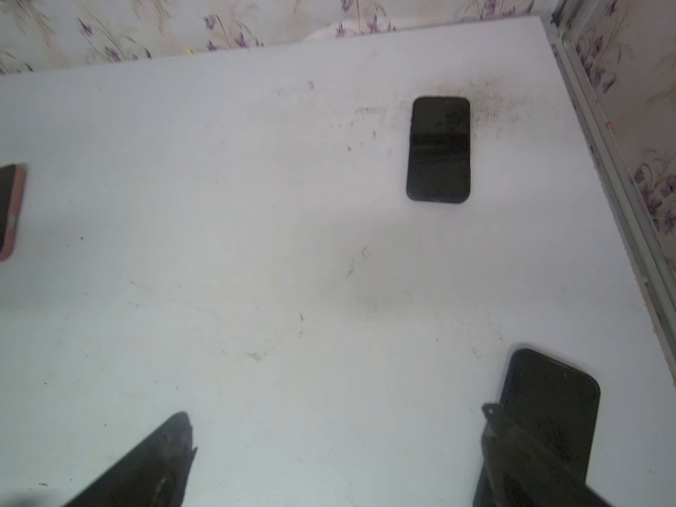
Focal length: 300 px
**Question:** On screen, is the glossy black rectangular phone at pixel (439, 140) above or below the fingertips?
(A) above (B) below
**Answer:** (A)

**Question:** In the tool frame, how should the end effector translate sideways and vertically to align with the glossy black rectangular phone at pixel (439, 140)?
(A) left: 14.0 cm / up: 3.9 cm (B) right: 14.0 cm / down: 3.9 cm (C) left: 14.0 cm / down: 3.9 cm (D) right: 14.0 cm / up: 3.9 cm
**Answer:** (D)

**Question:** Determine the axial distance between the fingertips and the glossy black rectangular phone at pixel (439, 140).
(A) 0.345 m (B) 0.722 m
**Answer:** (A)

